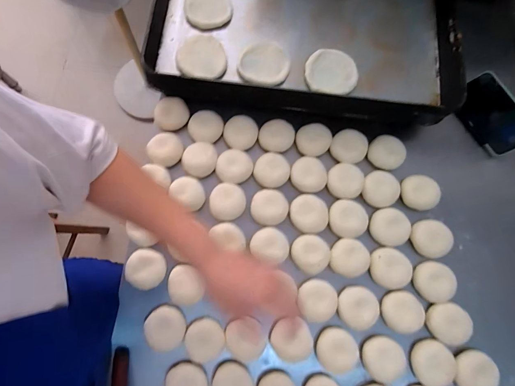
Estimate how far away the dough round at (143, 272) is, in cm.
53.7
